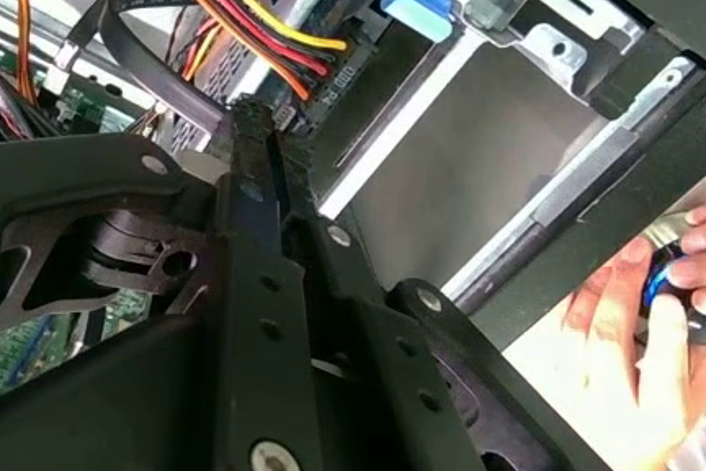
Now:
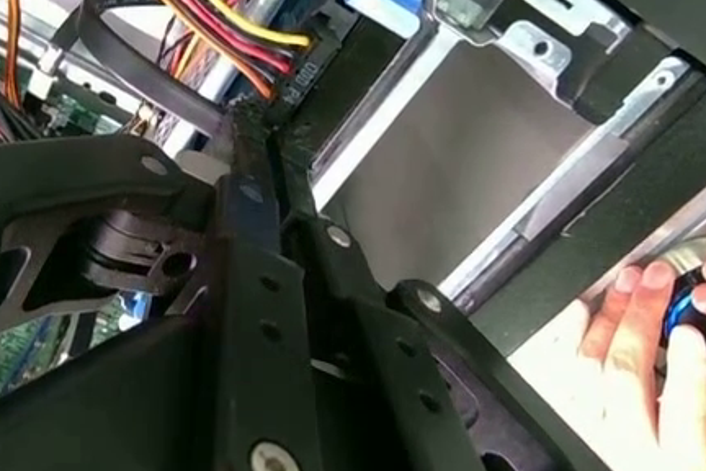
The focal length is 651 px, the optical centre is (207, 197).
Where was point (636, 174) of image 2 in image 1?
[645, 164]
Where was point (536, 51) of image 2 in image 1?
[555, 52]
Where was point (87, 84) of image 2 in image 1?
[93, 77]
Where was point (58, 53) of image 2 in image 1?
[74, 50]
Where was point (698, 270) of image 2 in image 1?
[675, 244]
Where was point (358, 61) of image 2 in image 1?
[388, 63]
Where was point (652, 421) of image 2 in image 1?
[633, 385]
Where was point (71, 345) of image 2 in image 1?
[84, 334]
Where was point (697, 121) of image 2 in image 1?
[701, 116]
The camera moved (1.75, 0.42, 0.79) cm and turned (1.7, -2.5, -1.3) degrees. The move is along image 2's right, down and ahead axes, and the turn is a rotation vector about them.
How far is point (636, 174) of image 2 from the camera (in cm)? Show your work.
In image 1: (645, 164)
Lens distortion: small
Without the rotation = (645, 164) rotated by (-1.7, 2.5, 1.3) degrees = (688, 193)
Parallax in x = 688 - 636 = 52 px
Pixels from centre = 688 - 207 = 481 px
Depth = (focal length · move right - pixels from centre · move ahead) / parallax = (651 · 1.75 - 481 · 0.79) / 52 = (1139.25 - 379.99) / 52 = 759.26 / 52 = 14.6 cm
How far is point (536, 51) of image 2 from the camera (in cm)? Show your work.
In image 1: (555, 52)
Lens distortion: small
Without the rotation = (555, 52) rotated by (-1.7, 2.5, 1.3) degrees = (593, 77)
Parallax in x = 593 - 536 = 57 px
Pixels from centre = 593 - 207 = 386 px
Depth = (focal length · move right - pixels from centre · move ahead) / parallax = (651 · 1.75 - 386 · 0.79) / 57 = (1139.25 - 304.94) / 57 = 834.31 / 57 = 14.6 cm
